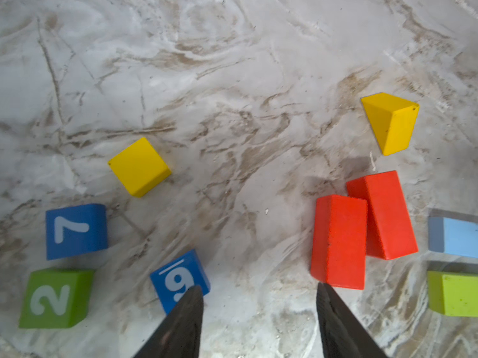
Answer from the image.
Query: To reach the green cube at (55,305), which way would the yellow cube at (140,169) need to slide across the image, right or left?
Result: left
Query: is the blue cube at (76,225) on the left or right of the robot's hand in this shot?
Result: left
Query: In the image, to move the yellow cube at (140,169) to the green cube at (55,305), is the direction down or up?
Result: down
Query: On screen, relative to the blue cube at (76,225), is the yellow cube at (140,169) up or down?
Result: up
